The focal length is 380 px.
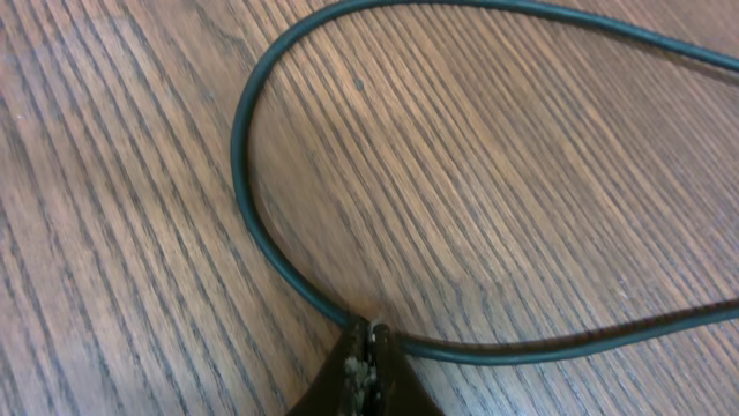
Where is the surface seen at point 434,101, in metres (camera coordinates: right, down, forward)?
(0.021, -0.036, 0.123)

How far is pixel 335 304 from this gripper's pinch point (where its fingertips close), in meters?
0.013

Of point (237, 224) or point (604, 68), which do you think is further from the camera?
point (604, 68)

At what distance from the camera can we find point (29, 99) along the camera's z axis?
10.7 centimetres

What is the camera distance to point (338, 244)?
107 millimetres

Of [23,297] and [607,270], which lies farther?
[607,270]

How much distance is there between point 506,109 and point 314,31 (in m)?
0.069

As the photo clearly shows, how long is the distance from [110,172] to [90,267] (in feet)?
0.087

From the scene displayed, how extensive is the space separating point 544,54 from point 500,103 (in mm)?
28

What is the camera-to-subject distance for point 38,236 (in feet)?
0.321

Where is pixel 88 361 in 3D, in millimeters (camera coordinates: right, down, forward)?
(-70, 37, 91)

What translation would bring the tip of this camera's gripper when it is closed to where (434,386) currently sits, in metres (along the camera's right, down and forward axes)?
(0.018, 0.014, 0.004)

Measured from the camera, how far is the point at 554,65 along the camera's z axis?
0.436ft

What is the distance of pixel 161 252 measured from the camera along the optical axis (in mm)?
101

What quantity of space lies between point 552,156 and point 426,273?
0.058m

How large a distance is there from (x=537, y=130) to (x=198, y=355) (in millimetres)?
122

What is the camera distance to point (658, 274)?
116 millimetres

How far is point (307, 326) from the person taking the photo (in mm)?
100

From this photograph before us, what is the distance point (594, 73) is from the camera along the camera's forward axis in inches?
5.28

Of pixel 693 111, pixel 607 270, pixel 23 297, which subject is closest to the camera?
pixel 23 297

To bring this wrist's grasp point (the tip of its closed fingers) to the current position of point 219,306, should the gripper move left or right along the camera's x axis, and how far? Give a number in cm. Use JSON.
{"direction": "left", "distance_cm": 3.9}

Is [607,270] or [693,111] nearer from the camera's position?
[607,270]

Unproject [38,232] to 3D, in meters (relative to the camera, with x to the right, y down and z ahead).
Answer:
(-0.088, 0.006, 0.098)

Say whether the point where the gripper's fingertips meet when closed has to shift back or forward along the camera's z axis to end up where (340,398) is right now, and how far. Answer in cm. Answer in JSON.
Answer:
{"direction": "back", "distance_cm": 3.6}

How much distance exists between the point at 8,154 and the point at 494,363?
145 millimetres

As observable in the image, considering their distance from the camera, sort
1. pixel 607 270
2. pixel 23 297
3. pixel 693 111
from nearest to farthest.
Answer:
1. pixel 23 297
2. pixel 607 270
3. pixel 693 111

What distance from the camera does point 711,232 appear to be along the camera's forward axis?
4.82 inches
